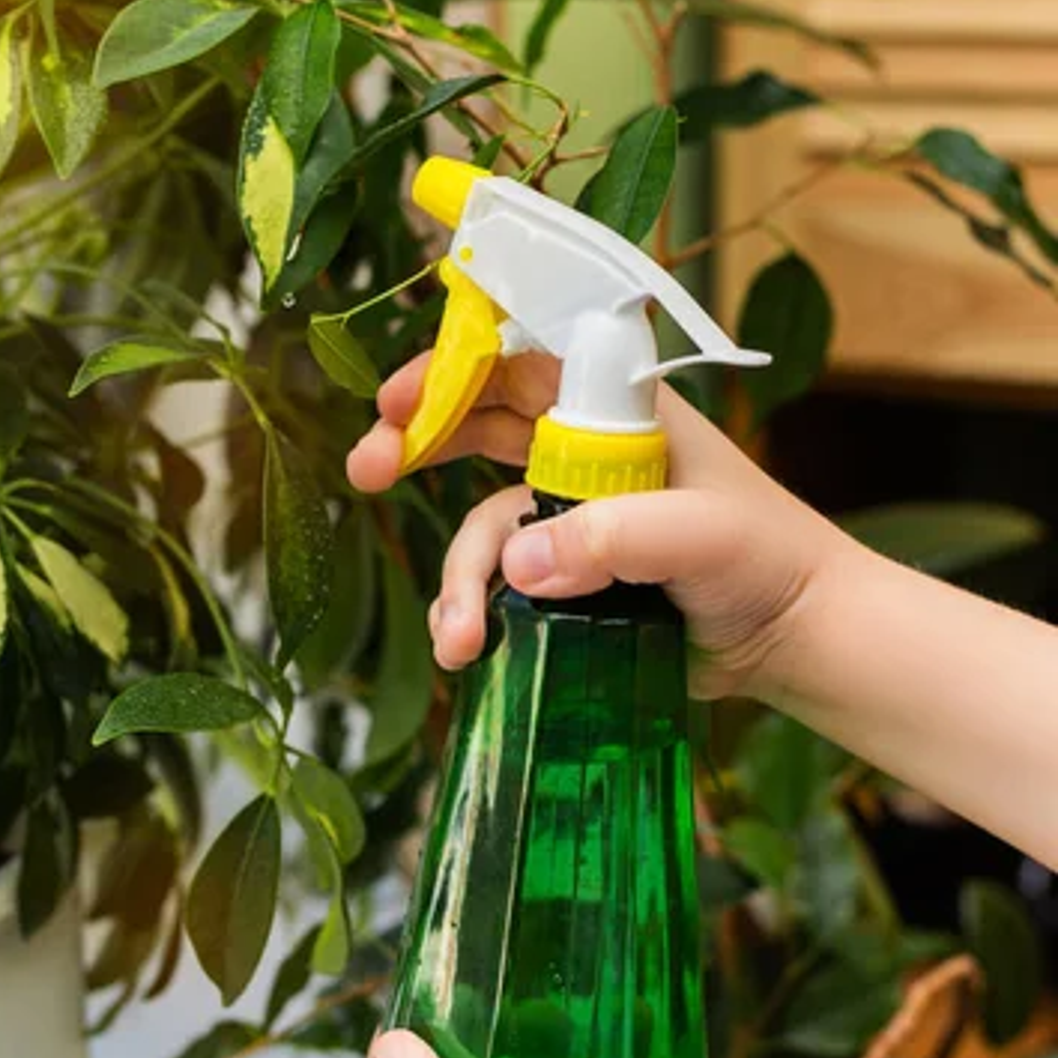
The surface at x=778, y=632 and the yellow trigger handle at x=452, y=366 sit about one hundred thirty-seven millimetres from each other.
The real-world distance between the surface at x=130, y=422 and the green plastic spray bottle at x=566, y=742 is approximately two hundred twenty-three millimetres.
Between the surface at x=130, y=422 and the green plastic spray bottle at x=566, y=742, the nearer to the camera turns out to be the green plastic spray bottle at x=566, y=742.
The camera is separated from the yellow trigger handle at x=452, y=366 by six hundred seventy-one millimetres.
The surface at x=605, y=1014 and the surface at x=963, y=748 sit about one hundred fifty-three millimetres from each other.
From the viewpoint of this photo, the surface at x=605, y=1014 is six hundred seventy-two millimetres away.
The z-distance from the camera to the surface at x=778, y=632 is seven hundred fifty-five millimetres.
